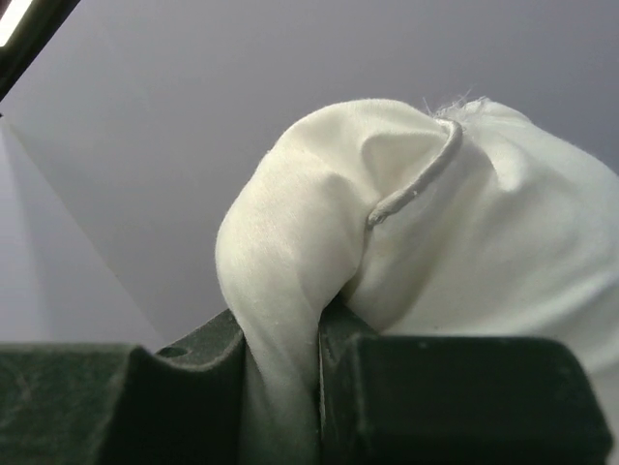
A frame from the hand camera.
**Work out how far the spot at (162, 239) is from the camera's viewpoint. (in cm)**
85.5 cm

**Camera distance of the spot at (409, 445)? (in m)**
0.033 m

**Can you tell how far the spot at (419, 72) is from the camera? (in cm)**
53.1 cm

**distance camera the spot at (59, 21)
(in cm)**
73.3 cm

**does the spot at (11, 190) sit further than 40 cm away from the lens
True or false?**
True

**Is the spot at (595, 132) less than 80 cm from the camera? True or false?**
True

